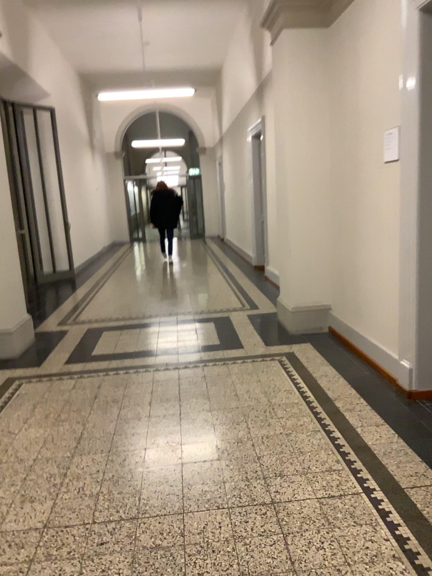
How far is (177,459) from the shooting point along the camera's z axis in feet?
8.44

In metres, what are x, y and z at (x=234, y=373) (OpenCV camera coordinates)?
(0.15, 0.73, 3.79)

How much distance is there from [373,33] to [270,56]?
5.23ft

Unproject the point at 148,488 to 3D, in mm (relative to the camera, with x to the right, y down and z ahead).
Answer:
(-324, 1005, 2330)

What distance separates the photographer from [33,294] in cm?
497

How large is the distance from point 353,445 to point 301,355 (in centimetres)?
154

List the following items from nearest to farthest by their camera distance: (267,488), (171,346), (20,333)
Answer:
(267,488), (171,346), (20,333)

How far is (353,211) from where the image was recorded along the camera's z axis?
3.97m

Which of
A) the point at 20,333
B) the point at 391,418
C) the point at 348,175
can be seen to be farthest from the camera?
the point at 20,333

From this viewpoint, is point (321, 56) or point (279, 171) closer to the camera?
point (321, 56)

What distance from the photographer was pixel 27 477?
2.48 m

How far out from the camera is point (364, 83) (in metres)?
3.51

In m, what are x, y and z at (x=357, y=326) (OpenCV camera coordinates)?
(1.20, 0.38, 4.03)

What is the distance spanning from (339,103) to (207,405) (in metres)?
2.76

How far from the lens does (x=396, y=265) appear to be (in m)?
3.14

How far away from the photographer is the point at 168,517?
2092 mm

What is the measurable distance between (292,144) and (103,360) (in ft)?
8.60

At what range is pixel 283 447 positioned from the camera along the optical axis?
261 cm

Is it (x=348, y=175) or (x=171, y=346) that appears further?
(x=171, y=346)

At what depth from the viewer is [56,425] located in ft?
9.99

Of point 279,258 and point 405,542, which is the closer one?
point 405,542

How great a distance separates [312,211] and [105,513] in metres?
3.19

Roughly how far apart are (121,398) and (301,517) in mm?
1732
